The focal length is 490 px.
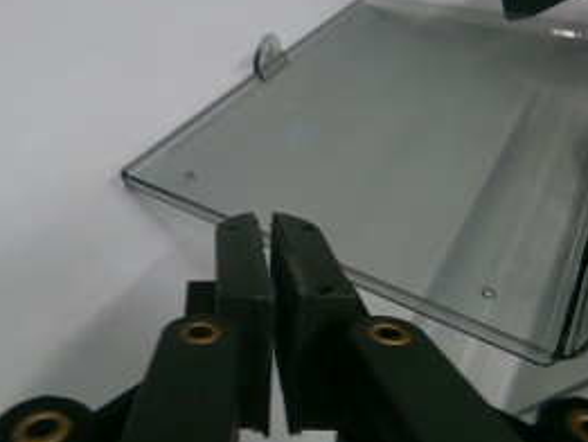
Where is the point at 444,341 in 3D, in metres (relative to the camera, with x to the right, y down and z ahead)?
(0.042, 0.035, 0.147)

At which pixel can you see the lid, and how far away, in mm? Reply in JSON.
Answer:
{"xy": [406, 165], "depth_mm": 193}

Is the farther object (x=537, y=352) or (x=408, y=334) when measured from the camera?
(x=537, y=352)

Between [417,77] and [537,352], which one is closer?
[537,352]

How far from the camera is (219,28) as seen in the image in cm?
22.1

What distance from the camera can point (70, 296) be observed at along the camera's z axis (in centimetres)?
12.3

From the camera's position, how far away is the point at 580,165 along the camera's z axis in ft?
0.729

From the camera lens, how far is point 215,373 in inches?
2.38

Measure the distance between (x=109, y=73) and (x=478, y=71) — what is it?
17.5cm

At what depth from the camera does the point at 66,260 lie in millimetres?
129

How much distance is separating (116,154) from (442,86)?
153 millimetres

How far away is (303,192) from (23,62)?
4.66 inches

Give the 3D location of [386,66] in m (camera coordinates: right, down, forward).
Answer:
(0.042, -0.071, 0.234)

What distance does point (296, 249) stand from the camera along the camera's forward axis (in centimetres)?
8.8

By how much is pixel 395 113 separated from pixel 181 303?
0.128 meters

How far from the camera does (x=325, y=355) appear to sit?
0.249ft

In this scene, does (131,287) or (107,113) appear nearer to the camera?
(131,287)

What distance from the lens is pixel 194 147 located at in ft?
0.556
